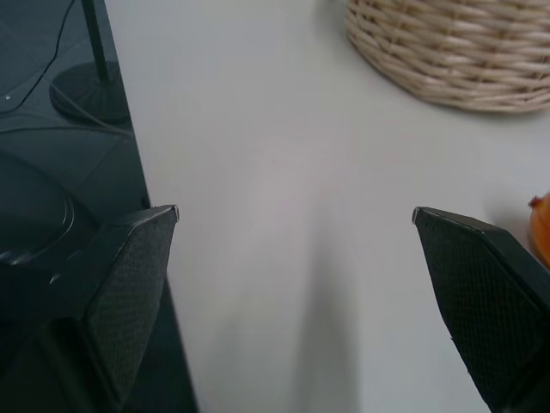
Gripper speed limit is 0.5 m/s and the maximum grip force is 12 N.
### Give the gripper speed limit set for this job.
0.5 m/s

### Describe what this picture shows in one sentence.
A gripper's two dark fingers are held over a white tabletop with part of a woven basket at the top right and an orange object at the right edge.

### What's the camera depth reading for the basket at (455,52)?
8.2 inches.

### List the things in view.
Gripper fingers, white table, woven basket, orange object, dark stand base, cables

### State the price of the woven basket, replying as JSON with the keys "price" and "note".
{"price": null, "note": "The price can't be told from the photo."}

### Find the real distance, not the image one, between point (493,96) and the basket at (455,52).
1.6 inches.

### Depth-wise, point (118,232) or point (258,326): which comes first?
Point (118,232).

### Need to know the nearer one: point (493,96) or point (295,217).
Point (295,217).

